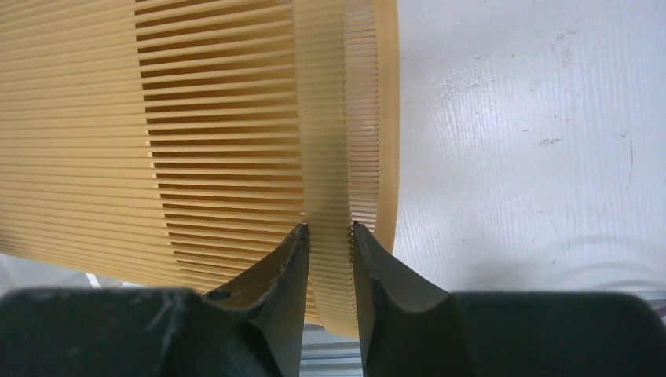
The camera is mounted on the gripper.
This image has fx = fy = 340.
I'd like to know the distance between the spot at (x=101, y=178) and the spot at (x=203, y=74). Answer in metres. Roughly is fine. roughly 0.09 m
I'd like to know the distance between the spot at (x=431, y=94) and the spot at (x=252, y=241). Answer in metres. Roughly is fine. roughly 0.26 m
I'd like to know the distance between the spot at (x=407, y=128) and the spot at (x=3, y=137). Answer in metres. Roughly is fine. roughly 0.32 m
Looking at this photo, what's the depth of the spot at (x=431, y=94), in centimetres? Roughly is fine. roughly 35 cm
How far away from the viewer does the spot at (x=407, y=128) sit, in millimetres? roughly 360 mm
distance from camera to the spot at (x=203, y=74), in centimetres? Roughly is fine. roughly 15 cm
